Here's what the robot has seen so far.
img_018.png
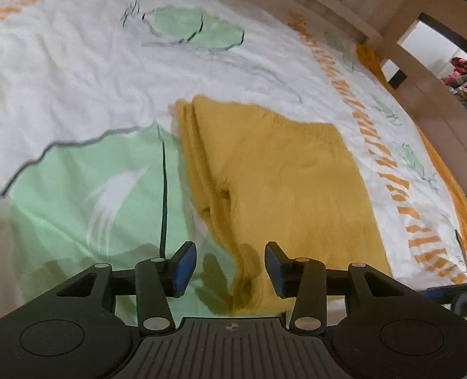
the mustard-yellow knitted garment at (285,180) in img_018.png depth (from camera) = 8.1 inches
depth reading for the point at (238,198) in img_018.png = 6.6 inches
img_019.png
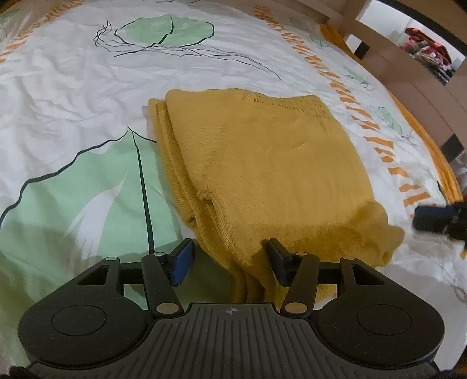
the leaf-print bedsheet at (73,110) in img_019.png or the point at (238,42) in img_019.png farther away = The point at (238,42) in img_019.png
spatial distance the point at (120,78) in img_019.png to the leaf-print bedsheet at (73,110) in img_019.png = 3.3 inches
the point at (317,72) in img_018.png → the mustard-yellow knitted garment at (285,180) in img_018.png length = 18.9 inches
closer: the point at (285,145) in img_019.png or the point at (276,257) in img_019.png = The point at (276,257) in img_019.png
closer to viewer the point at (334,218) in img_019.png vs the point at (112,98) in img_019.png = The point at (334,218) in img_019.png
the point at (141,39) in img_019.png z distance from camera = 12.2 inches
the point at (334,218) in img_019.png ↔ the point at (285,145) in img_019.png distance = 2.9 inches
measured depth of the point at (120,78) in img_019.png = 8.5 inches
